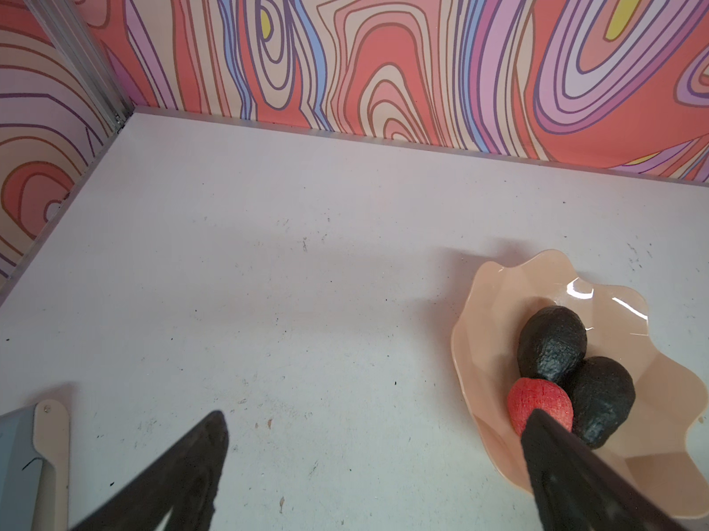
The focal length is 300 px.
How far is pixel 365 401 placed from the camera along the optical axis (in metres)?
0.316

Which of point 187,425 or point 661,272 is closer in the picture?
point 187,425

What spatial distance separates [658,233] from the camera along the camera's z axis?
1.489 ft

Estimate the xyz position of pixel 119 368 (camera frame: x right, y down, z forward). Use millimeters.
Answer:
(-238, 98, 319)

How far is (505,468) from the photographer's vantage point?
237mm

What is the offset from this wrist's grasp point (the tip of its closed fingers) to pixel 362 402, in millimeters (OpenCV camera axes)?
(4, 85, 220)

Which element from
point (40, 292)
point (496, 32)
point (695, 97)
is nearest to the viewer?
point (40, 292)

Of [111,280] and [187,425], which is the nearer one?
[187,425]

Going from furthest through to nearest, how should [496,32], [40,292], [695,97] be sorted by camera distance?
[695,97] > [496,32] > [40,292]

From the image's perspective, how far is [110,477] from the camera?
0.277 m

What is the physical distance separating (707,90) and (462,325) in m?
0.553

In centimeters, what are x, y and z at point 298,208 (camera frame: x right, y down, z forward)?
(-7.9, -7.7, 43.0)

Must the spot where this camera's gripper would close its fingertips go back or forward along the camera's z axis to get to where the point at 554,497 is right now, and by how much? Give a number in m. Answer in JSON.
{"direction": "back", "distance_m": 0.021}

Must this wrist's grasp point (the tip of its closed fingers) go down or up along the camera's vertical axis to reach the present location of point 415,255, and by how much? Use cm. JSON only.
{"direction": "up", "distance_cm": 6.3}

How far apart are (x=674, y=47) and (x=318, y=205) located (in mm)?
546

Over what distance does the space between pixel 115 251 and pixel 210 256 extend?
0.360 ft

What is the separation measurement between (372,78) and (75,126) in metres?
0.459

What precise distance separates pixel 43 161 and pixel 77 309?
0.237 meters

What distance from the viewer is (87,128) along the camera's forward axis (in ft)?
1.626

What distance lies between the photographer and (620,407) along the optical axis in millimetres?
269

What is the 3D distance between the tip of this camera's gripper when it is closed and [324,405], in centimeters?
23.6

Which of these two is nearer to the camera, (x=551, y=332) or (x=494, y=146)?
(x=551, y=332)

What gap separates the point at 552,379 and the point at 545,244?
213mm

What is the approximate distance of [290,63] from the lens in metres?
0.458

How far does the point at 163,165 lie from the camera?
1.482ft

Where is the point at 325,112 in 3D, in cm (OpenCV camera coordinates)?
(-4.8, -24.7, 51.3)

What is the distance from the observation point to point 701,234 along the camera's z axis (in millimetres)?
460
